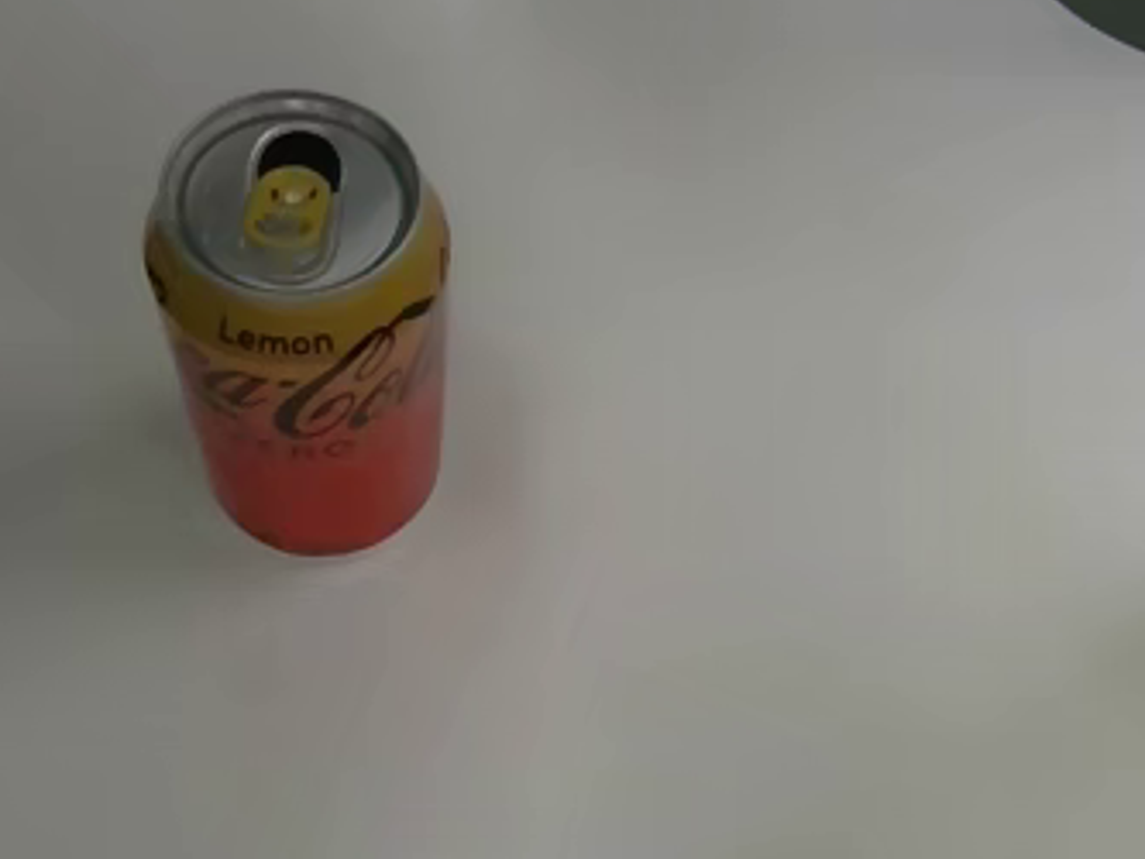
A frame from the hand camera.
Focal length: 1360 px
Find the true width of the can at pixel x=304, y=328. 5.9 cm
From where this photo was taken, how far away is the can at pixel x=304, y=328? 27.4 cm
